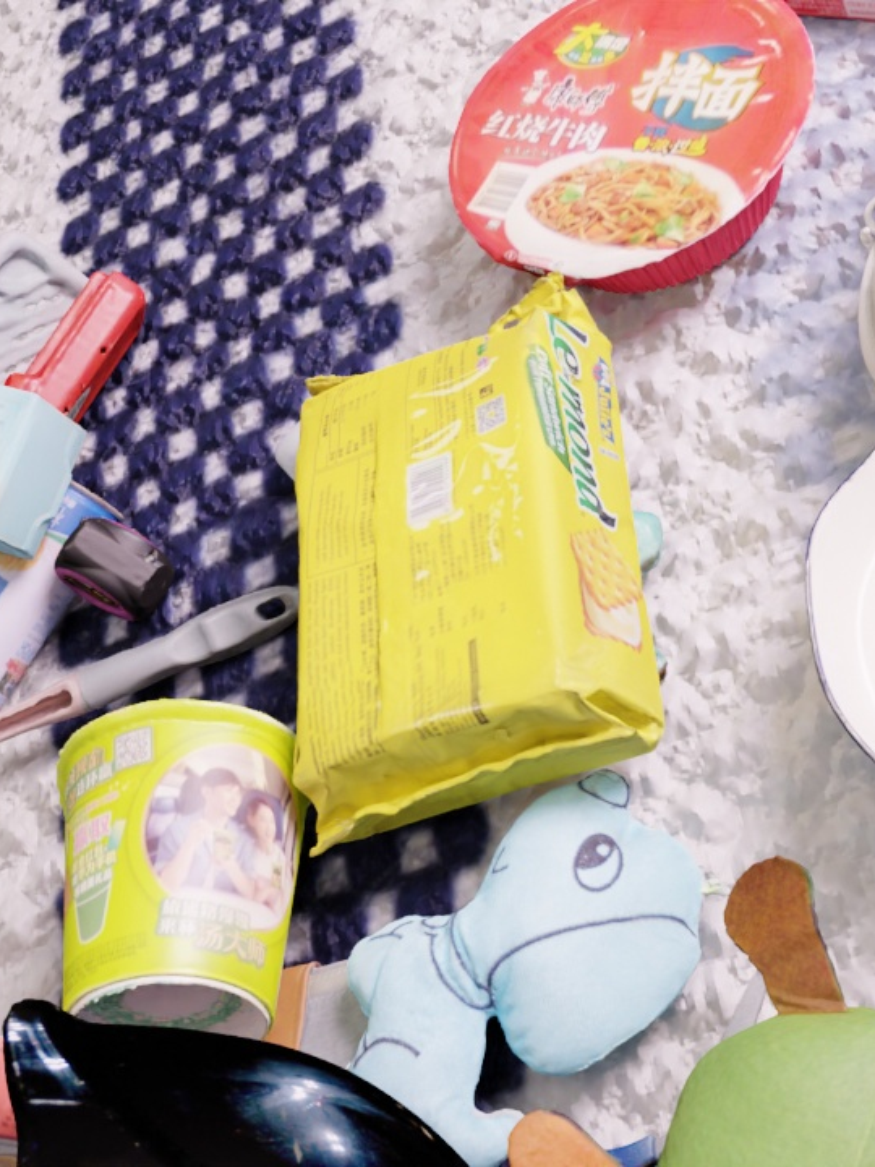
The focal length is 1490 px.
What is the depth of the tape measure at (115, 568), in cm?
76.6
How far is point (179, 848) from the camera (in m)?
0.560
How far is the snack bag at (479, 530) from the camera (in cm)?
65.4
